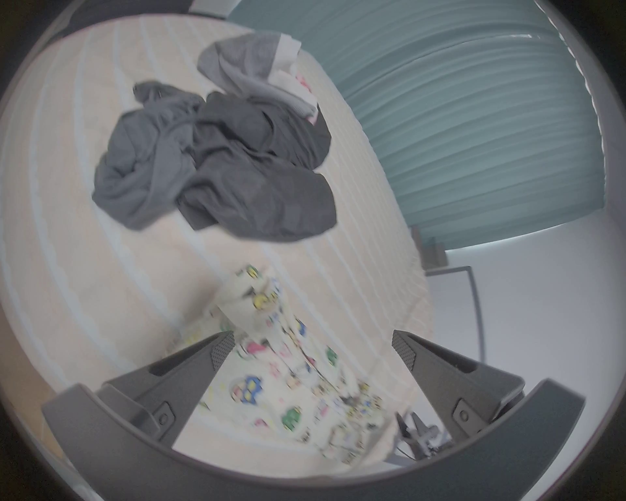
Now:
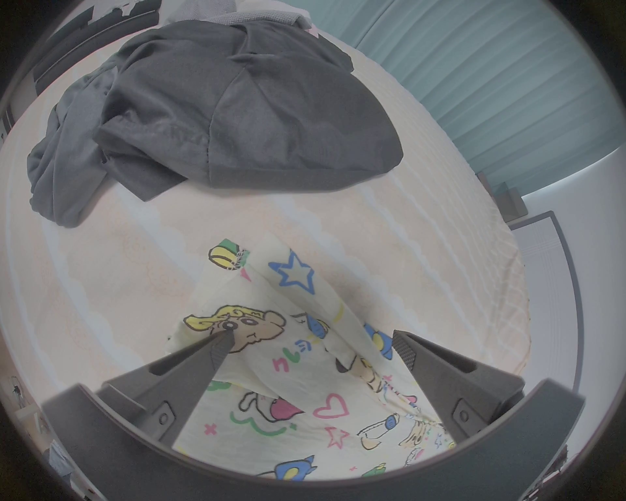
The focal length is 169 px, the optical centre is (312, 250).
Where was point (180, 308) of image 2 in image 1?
[212, 294]
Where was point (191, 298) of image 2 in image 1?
[218, 288]
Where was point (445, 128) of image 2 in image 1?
[396, 183]
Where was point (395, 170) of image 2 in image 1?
[330, 231]
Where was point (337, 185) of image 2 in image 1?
[293, 240]
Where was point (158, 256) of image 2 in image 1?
[204, 265]
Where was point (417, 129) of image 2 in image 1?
[363, 191]
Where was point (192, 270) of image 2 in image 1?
[221, 274]
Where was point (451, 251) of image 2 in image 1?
[357, 285]
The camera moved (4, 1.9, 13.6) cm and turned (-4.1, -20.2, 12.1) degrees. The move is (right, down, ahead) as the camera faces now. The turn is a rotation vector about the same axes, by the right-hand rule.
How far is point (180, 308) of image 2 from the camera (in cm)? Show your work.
Same point in image 1: (212, 294)
Lens distortion: too large to triangulate
Depth by eye ≈ 8.2 cm
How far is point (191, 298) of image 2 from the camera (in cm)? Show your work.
Same point in image 1: (218, 288)
Lens distortion: too large to triangulate
Depth by eye ≈ 8.6 cm
